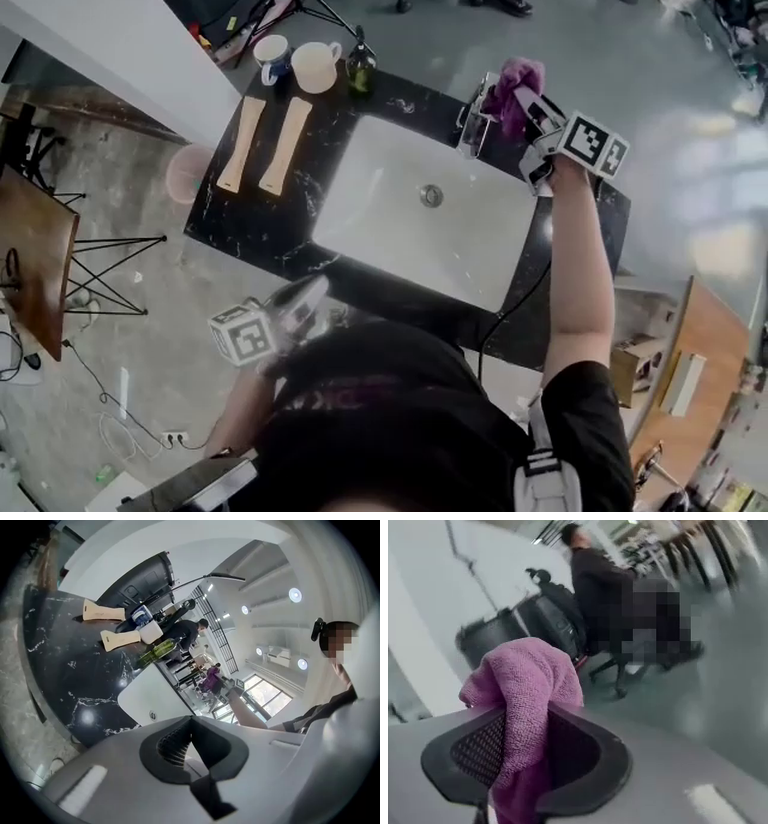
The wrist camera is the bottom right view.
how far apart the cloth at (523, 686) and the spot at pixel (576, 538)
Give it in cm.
That's roughly 119.9 cm.
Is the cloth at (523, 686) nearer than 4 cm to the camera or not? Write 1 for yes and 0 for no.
0
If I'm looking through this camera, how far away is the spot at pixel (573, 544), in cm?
It's 87.2 cm away.
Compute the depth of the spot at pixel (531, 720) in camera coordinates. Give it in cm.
About 9.8 cm from the camera.
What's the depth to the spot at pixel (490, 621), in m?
Its depth is about 1.007 m.
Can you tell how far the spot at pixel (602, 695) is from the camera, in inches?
Looks like 54.8 in.
